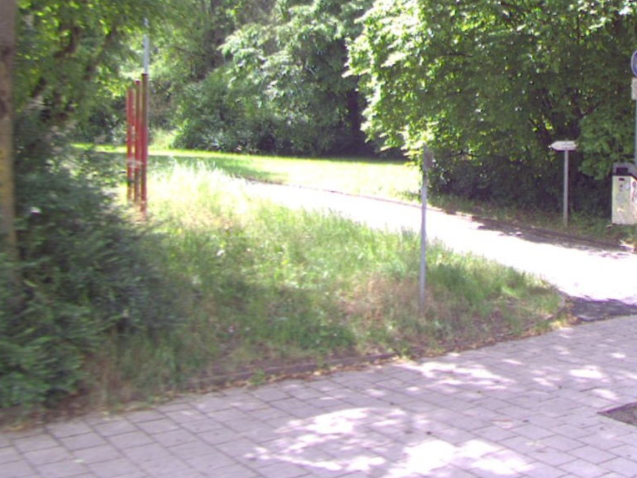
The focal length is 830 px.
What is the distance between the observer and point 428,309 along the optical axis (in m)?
6.84

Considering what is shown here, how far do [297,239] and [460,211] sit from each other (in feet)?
21.8

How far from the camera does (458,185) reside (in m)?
17.1

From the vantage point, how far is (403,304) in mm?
6642

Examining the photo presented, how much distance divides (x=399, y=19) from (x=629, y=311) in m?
7.14

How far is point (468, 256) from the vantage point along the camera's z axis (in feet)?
28.6

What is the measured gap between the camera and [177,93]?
47.4 m

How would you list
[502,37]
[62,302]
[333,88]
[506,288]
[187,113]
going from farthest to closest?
[187,113] > [333,88] > [502,37] > [506,288] > [62,302]

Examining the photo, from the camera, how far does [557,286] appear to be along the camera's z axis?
27.1 feet

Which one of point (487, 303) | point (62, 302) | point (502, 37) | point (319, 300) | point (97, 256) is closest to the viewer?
point (62, 302)

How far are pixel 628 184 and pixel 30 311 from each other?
905 centimetres

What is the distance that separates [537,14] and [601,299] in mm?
5934

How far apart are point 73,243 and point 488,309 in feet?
11.6

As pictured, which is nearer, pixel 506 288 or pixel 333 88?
pixel 506 288

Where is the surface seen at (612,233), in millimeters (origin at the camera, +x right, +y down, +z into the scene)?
(4377, -66, 11967)

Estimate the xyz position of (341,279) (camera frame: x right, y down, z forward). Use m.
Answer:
(0.22, 0.33, 7.28)

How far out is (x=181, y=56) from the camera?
49.7m

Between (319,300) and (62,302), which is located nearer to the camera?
(62,302)

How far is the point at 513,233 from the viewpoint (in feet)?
39.5

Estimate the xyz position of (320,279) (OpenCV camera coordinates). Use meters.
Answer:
(0.03, 0.31, 6.82)

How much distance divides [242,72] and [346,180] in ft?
86.9

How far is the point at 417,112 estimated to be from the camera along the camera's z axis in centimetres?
1826

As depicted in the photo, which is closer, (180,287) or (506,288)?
(180,287)
